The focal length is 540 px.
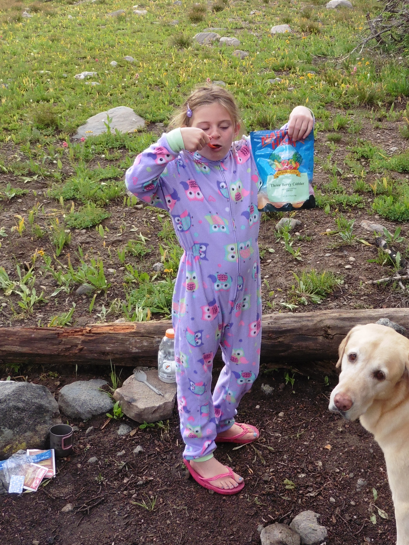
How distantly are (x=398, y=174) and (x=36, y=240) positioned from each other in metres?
4.89

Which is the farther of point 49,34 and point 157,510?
point 49,34

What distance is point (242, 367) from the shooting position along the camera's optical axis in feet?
12.1

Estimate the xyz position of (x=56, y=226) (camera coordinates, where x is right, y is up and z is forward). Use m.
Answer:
(-1.80, 0.59, 6.68)

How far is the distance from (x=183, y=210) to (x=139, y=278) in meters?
2.57

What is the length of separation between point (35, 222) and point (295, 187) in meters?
4.25

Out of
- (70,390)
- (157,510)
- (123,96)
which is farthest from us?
(123,96)

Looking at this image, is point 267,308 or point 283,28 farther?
point 283,28

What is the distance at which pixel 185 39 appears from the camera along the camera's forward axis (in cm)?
1349

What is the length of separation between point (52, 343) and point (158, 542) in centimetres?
181

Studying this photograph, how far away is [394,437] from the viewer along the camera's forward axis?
287cm

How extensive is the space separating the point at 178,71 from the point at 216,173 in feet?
29.9

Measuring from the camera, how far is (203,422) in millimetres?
3722

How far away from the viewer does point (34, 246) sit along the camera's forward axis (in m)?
6.43

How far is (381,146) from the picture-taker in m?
8.09

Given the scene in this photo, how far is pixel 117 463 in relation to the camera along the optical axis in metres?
4.02

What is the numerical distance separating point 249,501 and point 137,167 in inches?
88.9

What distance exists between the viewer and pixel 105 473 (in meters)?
3.97

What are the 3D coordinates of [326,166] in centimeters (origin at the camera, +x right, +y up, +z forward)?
(175, 152, 750)

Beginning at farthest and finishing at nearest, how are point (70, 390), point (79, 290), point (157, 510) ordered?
point (79, 290) > point (70, 390) > point (157, 510)

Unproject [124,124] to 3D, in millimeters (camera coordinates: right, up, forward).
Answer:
(-1411, 2621, 9279)

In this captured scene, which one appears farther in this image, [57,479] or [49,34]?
[49,34]

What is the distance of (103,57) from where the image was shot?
42.3 feet
